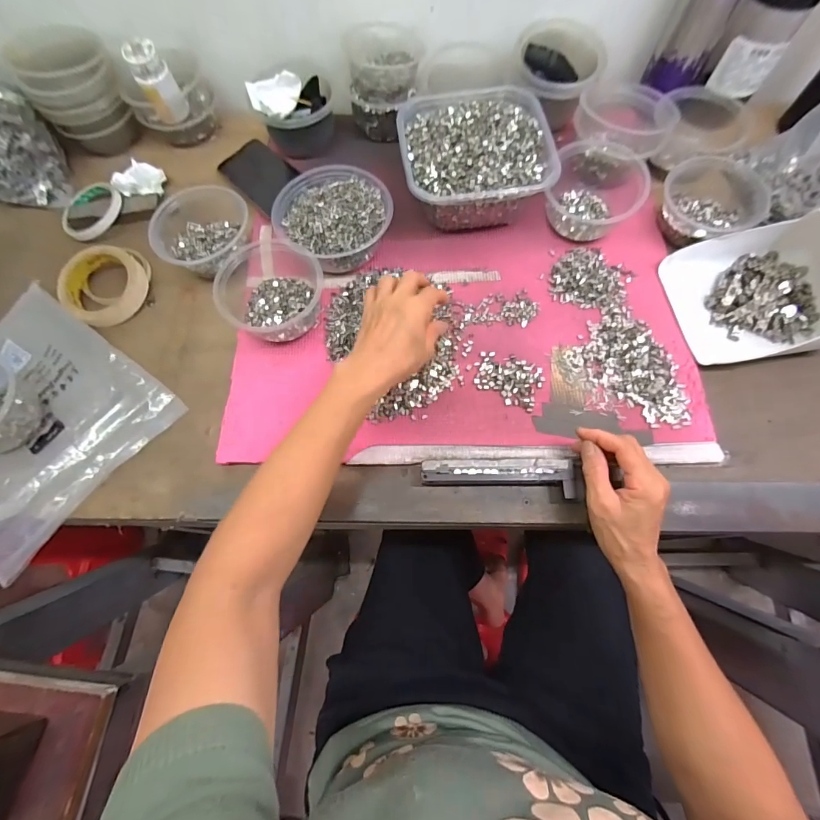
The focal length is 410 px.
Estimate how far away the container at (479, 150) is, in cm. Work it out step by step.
Endpoints: (401, 161), (560, 161)
True size ~ 19.9 cm
Size in pixels = 560 - 401 = 159 px
Distance from the camera = focal length * true size / size in pixels = 410 * 19.9 / 159 = 51.3 cm
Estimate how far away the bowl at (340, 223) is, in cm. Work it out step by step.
Endpoints: (283, 188), (371, 256)
True size ~ 13.7 cm
Size in pixels = sqrt((371 - 283)**2 + (256 - 188)**2) = 111 px
Distance from the camera = focal length * true size / size in pixels = 410 * 13.7 / 111 = 50.6 cm
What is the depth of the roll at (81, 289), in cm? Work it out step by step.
Endpoints: (56, 285), (150, 285)
True size ~ 11.6 cm
Size in pixels = 150 - 56 = 94 px
Distance from the camera = focal length * true size / size in pixels = 410 * 11.6 / 94 = 50.6 cm
